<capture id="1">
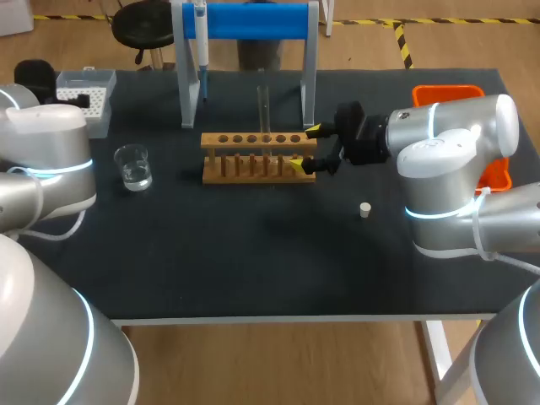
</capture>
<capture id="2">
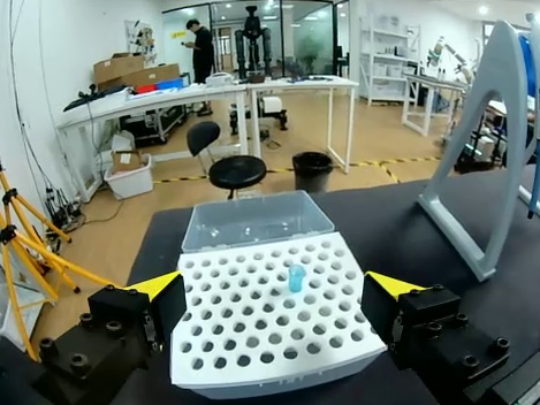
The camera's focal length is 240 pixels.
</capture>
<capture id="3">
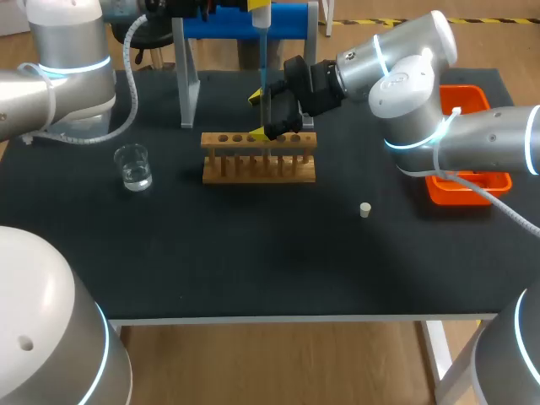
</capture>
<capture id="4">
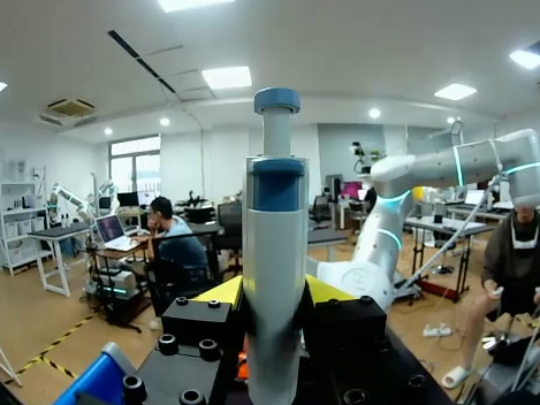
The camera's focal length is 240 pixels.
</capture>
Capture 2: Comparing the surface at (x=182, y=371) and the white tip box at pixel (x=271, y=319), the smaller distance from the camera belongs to the surface at (x=182, y=371).
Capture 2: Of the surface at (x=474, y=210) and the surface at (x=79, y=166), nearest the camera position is the surface at (x=474, y=210).
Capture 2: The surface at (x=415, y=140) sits 8.3 ft from the camera.
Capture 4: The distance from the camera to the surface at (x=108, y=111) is 11.2 ft.
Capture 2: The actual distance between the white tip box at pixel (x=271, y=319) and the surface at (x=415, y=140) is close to 10.1 ft.
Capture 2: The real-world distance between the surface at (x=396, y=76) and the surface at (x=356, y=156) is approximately 9.5 ft.
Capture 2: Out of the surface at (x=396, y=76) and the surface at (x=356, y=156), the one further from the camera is the surface at (x=396, y=76).
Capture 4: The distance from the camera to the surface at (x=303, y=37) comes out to 6.6 ft.
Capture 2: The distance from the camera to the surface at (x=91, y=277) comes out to 3.0 ft.
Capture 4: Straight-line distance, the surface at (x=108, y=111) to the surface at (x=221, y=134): 8.4 ft.
